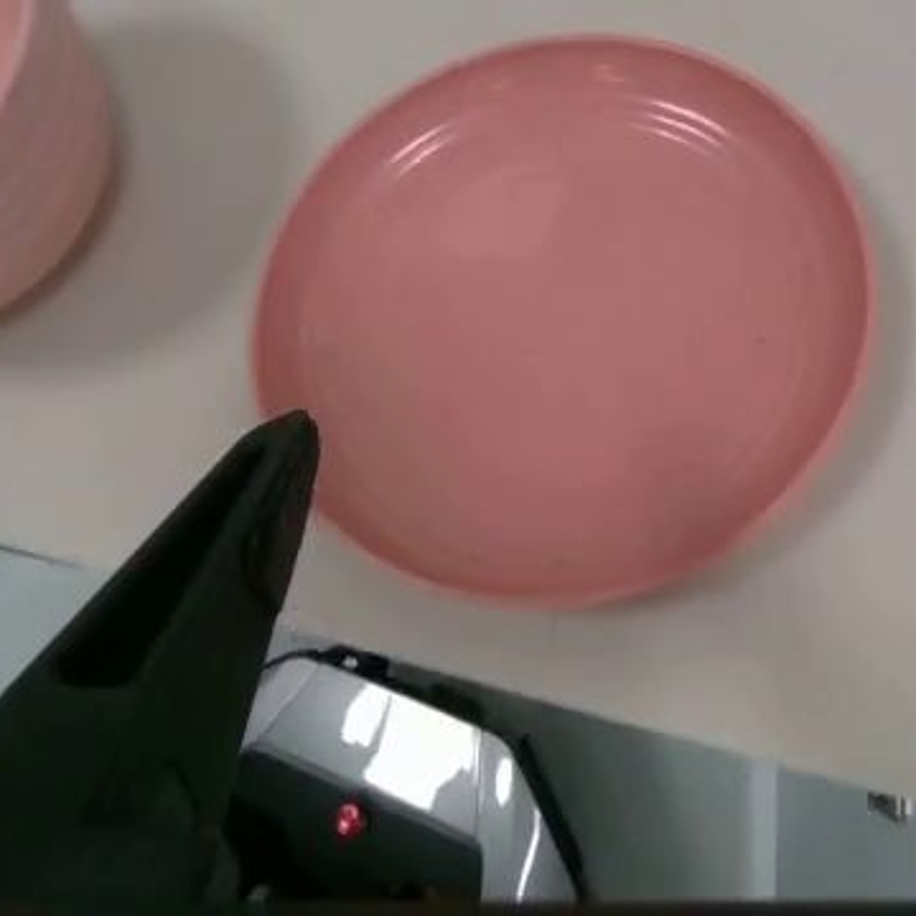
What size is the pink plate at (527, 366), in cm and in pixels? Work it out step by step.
True size ≈ 17.5 cm
Edge pixels: (386, 561), (739, 76)
Apparent size = √((739 − 386)² + (561 − 76)²) = 600 px
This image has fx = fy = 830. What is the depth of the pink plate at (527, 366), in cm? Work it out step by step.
Depth = focal length × true size / apparent size = 830 × 17.5 / 600 = 24.2 cm
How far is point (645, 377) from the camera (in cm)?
24.3
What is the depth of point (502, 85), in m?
0.27
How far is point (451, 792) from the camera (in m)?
0.76
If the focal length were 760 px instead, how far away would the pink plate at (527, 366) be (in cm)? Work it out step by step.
Depth = focal length × true size / apparent size = 760 × 17.5 / 600 = 22.2 cm
